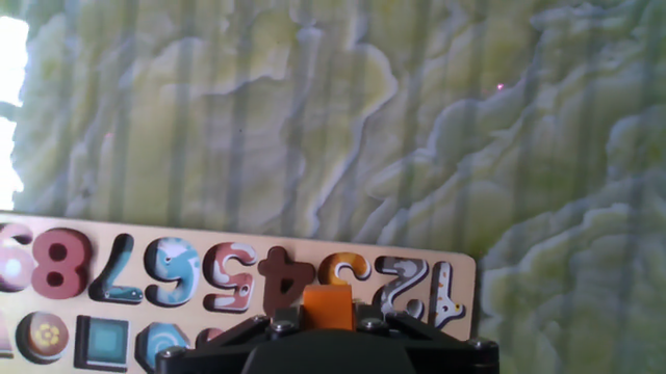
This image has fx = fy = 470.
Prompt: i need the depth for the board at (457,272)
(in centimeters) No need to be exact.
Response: Close to 32 centimeters.

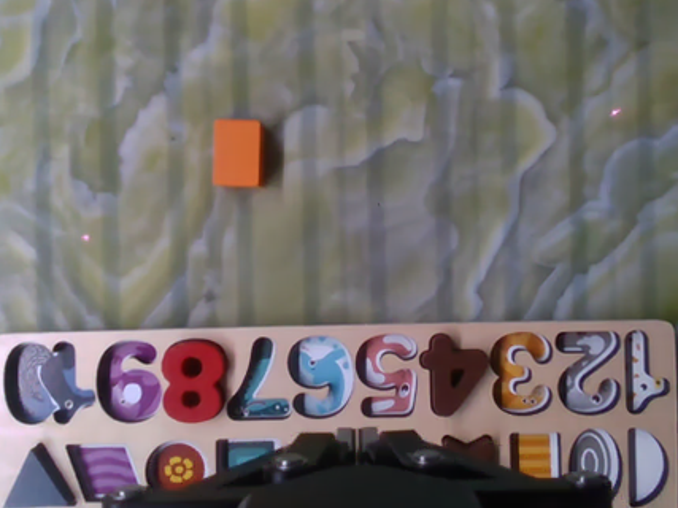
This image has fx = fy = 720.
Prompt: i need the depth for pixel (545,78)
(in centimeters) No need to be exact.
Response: Close to 42 centimeters.

